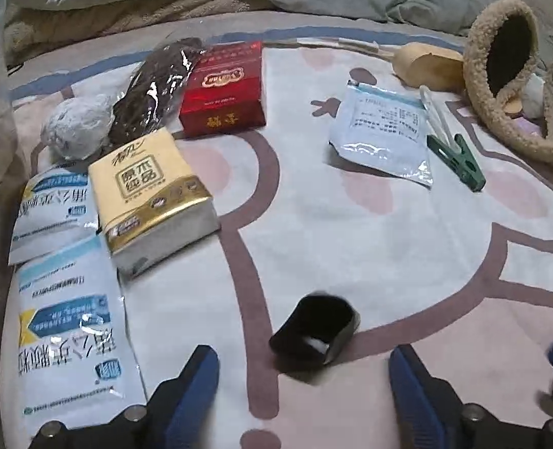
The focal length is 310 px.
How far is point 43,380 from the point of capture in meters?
0.097

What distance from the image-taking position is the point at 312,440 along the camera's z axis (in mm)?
92

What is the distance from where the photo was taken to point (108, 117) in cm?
17.6

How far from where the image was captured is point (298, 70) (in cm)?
24.0

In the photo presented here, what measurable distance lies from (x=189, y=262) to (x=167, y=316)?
0.094 feet

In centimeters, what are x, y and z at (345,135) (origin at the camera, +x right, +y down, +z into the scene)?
(4.1, -5.5, 18.5)

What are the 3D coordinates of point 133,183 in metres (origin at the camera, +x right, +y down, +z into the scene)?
(-0.071, -0.022, 0.144)

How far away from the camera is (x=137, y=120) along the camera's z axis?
0.659 feet

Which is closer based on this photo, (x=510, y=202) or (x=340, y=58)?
(x=510, y=202)

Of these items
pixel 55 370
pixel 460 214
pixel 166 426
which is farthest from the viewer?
pixel 460 214

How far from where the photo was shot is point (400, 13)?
46.7 centimetres

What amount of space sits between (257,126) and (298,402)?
0.168 meters

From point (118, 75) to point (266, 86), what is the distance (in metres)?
0.137

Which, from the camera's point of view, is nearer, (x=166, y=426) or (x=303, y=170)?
(x=166, y=426)

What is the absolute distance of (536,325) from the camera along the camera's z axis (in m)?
0.114

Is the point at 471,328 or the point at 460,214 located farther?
the point at 460,214

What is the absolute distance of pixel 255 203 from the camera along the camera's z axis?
0.164m

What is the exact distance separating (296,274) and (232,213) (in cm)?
4.8

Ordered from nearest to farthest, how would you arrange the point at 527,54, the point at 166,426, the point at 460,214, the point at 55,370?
the point at 166,426 < the point at 55,370 < the point at 460,214 < the point at 527,54

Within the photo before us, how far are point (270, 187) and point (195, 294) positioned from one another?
71mm

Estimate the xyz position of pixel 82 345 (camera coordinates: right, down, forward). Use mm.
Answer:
(-87, 49, 111)

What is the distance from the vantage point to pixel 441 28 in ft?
1.568

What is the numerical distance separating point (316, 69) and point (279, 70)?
31 mm
